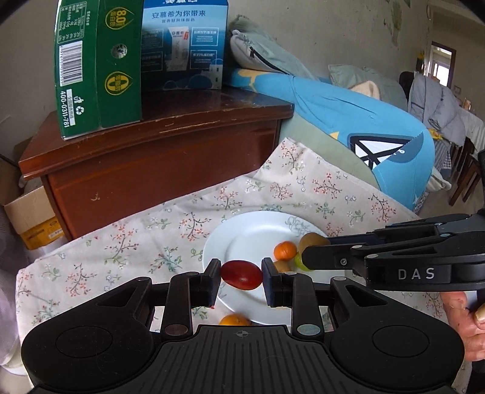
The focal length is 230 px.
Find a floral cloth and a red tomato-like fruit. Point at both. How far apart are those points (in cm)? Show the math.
Floral cloth: pixel (159, 242), depth ≈ 32.8 cm
Red tomato-like fruit: pixel (243, 275), depth ≈ 14.3 cm
Gap in the image plane ≈ 12.9 cm
Depth gap = 32.8 - 14.3 = 18.5 cm
Distance = √(gap in the image plane² + depth gap²) = √(12.9² + 18.5²) = 22.6 cm
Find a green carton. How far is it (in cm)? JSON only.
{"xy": [81, 75], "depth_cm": 18.0}
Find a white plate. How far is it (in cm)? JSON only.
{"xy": [250, 237], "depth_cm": 35.2}
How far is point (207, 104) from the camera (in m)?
0.358
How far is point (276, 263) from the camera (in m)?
0.288
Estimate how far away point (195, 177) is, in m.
0.399
